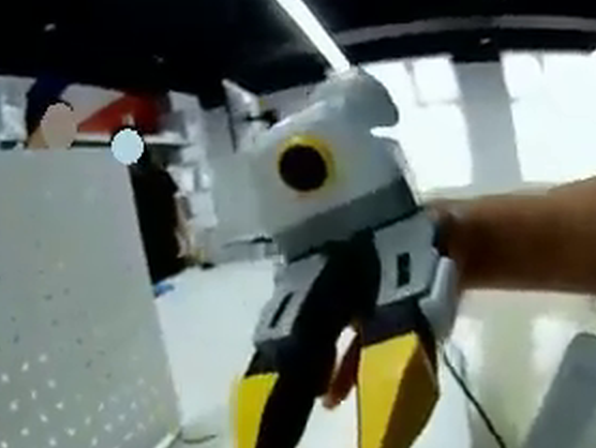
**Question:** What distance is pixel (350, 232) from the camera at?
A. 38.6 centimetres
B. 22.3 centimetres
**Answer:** B

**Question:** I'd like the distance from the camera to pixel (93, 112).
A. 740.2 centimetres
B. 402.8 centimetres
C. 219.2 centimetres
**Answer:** B

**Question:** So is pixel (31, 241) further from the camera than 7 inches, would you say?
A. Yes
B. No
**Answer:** A

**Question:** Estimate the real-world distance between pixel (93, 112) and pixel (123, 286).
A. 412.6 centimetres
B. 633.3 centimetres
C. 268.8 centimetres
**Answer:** A

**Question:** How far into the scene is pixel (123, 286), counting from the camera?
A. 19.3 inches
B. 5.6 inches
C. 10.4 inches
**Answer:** A

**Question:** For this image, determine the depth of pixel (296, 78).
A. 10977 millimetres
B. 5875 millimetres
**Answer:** B

